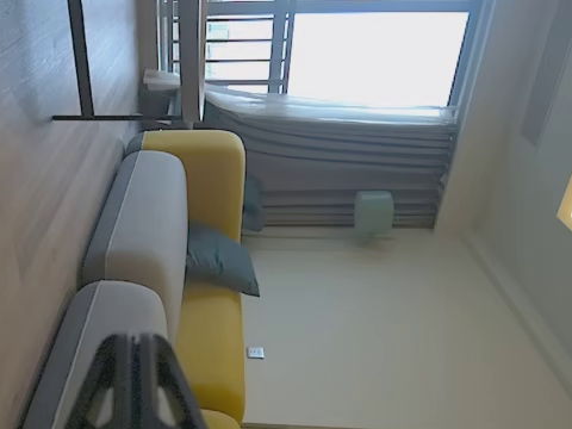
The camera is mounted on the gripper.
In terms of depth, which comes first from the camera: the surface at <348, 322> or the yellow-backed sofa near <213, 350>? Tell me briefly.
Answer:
Going with the yellow-backed sofa near <213, 350>.
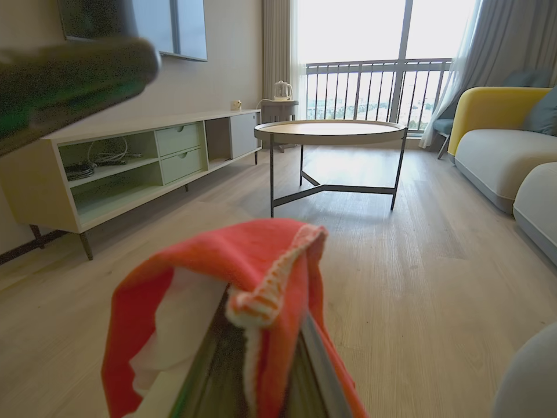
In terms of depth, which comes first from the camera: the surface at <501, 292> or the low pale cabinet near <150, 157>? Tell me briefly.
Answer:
Going with the surface at <501, 292>.
